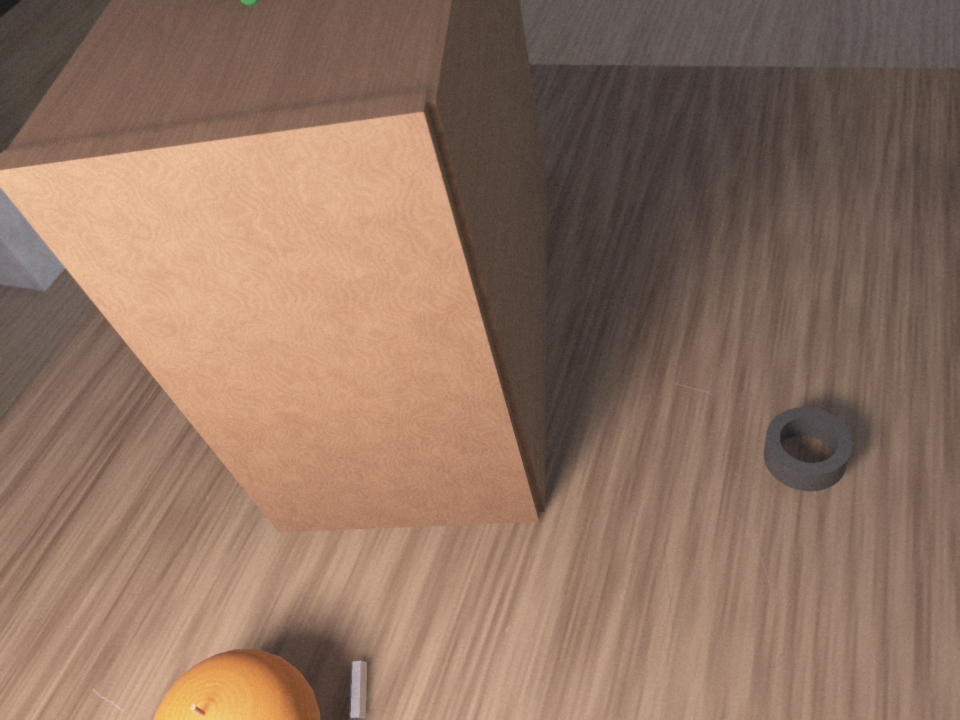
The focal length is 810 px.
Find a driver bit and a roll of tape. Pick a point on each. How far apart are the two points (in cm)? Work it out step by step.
Driver bit: at (358, 690), depth: about 44.3 cm
Roll of tape: at (814, 428), depth: about 49.1 cm
Gap across the image: about 30.4 cm
Depth gap = 49.1 - 44.3 = 4.8 cm
Total distance = sqrt(gap across the image^2 + depth gap^2) = sqrt(30.4^2 + 4.8^2) = 30.8 cm
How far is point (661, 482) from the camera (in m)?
0.498
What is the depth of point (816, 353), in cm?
53.7
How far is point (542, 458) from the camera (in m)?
0.510
